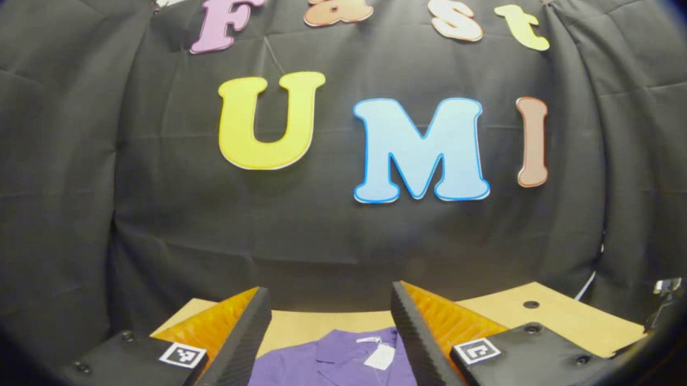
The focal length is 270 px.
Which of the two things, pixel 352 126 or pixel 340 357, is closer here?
pixel 340 357

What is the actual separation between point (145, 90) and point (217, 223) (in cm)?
75.3

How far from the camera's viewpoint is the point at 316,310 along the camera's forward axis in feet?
2.514

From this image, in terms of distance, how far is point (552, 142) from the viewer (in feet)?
2.392

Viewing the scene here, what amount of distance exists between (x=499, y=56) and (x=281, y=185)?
0.972m

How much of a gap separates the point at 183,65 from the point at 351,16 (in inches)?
28.63

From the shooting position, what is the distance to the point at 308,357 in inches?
19.06

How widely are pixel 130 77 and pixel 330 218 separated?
3.893ft

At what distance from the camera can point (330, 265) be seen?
757 millimetres

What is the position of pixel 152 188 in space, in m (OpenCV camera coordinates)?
(-0.703, -0.003, 0.782)

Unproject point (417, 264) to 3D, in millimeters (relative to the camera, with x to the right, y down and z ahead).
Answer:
(226, 252, 753)

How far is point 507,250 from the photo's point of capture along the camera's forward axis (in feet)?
2.515

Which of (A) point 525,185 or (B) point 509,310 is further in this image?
(A) point 525,185

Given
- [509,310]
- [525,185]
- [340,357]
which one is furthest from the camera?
[525,185]

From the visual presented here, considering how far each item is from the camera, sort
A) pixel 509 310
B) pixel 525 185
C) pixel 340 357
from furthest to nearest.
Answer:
pixel 525 185, pixel 509 310, pixel 340 357

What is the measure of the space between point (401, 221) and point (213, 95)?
795 millimetres

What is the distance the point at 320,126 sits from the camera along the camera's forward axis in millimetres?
772

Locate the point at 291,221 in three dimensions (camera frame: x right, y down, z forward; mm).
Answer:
(-153, 98, 762)

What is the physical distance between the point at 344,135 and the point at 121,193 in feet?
3.087

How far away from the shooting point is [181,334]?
0.258 ft

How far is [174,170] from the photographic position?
78.0 cm

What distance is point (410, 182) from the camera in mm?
745

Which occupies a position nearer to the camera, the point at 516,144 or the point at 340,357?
the point at 340,357
